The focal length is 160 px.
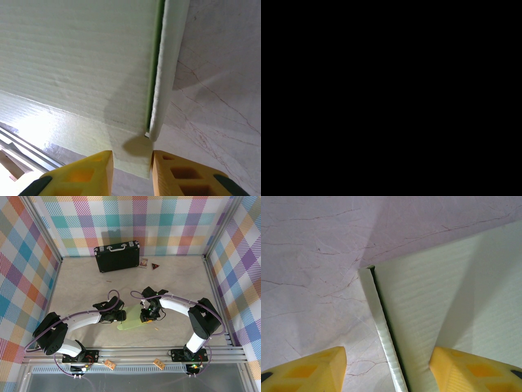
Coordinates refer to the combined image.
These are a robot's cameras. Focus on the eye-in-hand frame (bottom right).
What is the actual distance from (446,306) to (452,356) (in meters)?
0.031

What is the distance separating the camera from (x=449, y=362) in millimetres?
73

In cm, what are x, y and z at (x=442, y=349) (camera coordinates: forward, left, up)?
(8.5, -2.8, -2.9)

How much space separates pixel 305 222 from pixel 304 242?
0.040 feet

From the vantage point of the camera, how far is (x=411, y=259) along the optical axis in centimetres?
9.4

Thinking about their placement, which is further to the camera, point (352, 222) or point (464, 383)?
point (352, 222)

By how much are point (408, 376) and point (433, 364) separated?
1.7 cm

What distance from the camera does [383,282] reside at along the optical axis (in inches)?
3.61

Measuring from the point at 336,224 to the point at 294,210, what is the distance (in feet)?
0.085

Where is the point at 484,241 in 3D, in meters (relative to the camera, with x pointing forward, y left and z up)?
(0.105, -0.063, 0.035)

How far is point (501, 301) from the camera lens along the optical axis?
0.105m

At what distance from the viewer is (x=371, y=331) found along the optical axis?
0.119m

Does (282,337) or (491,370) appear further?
(282,337)

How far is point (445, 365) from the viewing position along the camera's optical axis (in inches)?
3.07

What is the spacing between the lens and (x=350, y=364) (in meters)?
0.118

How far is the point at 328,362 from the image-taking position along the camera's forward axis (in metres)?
0.071

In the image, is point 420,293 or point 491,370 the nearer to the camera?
point 491,370
